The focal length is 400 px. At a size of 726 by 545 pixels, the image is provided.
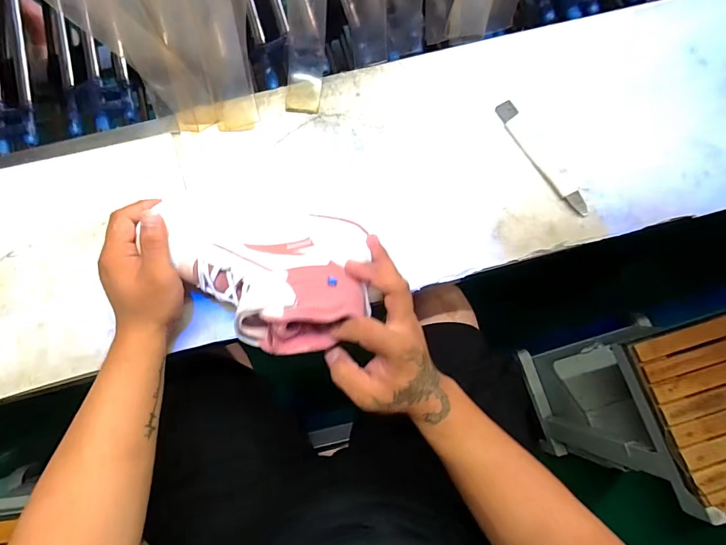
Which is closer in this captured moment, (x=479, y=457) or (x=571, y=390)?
(x=479, y=457)

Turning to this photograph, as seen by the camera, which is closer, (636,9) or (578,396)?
(636,9)

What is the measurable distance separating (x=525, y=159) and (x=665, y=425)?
0.52m

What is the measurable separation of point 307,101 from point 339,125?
5.3 cm

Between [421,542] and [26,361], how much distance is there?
1.522 feet

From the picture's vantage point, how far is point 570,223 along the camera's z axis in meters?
0.49

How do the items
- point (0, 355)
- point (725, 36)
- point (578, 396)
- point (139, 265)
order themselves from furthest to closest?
point (578, 396) → point (725, 36) → point (0, 355) → point (139, 265)

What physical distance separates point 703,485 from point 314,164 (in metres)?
0.77

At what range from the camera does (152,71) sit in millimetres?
428

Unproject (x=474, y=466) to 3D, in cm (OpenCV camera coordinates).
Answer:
(10.0, 17.8, 38.2)

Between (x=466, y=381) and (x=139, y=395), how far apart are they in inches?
14.79

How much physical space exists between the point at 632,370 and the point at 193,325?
0.72 meters

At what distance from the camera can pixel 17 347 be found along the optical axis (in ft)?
1.36

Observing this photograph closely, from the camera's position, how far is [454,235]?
48.4cm

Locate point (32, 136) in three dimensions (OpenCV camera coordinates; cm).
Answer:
(-46.2, -19.1, 52.2)

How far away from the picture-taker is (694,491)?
2.235 feet

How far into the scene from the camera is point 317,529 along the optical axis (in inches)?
17.17

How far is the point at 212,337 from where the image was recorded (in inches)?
17.41

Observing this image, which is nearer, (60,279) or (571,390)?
(60,279)

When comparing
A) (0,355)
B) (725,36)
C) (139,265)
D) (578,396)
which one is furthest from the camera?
(578,396)

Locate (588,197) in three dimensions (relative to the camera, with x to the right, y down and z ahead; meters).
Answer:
(0.263, -0.090, 0.498)

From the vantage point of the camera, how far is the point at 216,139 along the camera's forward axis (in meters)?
0.48

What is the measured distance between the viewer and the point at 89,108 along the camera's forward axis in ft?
1.74
